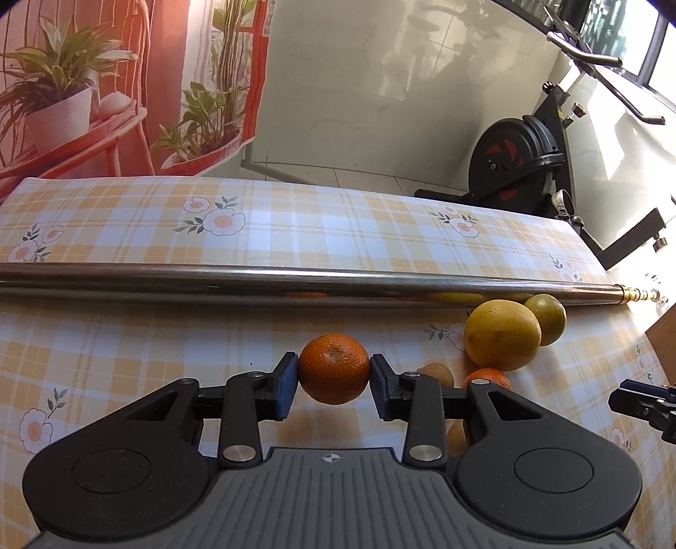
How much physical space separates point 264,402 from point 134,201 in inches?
10.66

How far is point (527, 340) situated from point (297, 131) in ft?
3.964

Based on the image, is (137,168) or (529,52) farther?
(529,52)

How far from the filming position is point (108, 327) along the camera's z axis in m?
0.174

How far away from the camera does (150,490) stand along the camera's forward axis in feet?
0.143

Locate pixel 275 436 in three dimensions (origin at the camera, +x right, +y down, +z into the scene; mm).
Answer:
(-31, 84, 162)

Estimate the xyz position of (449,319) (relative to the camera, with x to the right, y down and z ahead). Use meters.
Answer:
(0.097, 0.027, 0.246)

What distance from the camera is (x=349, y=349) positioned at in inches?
5.26

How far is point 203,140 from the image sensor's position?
756mm

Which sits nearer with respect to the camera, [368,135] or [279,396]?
[279,396]

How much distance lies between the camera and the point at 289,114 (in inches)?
43.29

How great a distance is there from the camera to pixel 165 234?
0.242 m

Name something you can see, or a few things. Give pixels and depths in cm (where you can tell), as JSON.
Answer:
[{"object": "round orange mandarin", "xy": [335, 368], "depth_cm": 12.8}, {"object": "small tan round fruit", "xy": [435, 373]}, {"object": "greenish-yellow citrus", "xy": [549, 318], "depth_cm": 22.1}, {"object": "large yellow lemon", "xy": [502, 335], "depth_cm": 19.0}]

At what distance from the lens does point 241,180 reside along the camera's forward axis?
32.4 centimetres

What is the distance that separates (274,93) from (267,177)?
33.9 centimetres

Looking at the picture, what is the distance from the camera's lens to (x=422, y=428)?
7.0cm

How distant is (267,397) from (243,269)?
11.7 centimetres

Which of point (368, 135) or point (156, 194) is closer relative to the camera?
point (156, 194)
